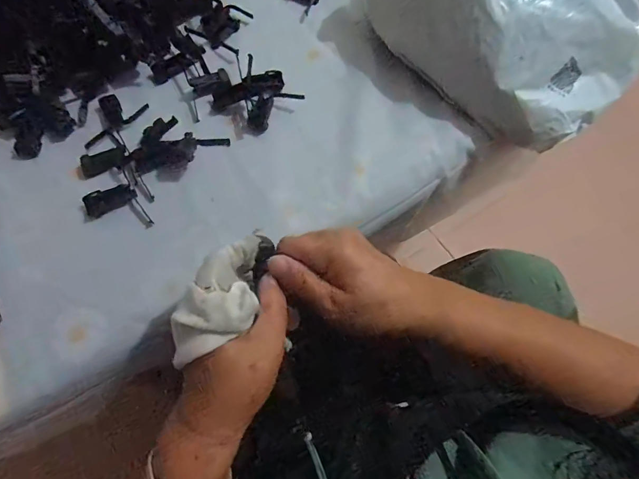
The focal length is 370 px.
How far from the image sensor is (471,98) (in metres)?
0.41

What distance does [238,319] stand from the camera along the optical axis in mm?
220

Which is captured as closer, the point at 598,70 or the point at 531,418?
the point at 531,418

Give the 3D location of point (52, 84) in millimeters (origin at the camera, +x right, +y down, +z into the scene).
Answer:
(-305, -178, 392)

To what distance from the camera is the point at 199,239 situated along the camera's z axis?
0.35 metres

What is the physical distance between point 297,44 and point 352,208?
23.2 cm

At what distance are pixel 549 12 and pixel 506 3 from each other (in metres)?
0.04

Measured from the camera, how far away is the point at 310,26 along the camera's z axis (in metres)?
0.47

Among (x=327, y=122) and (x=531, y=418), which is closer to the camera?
(x=531, y=418)

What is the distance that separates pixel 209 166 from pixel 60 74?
0.22 metres

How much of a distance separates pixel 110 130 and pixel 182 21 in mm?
179

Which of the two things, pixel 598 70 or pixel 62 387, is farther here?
pixel 598 70

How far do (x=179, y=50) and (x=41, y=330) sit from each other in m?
0.34

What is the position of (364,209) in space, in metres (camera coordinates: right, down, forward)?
(0.043, -0.031, 0.382)

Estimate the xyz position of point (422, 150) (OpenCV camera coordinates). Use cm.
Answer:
(10.5, -9.3, 40.4)

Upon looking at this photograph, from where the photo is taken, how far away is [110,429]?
275 mm

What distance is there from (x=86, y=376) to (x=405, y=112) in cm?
40.2

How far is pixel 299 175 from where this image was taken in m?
0.38

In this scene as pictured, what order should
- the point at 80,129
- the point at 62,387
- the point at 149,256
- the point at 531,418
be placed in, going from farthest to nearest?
the point at 80,129
the point at 149,256
the point at 62,387
the point at 531,418

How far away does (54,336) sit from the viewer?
29.7cm

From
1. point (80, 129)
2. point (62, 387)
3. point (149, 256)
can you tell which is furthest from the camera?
point (80, 129)

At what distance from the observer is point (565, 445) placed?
0.23m

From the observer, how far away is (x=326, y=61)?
1.472 feet
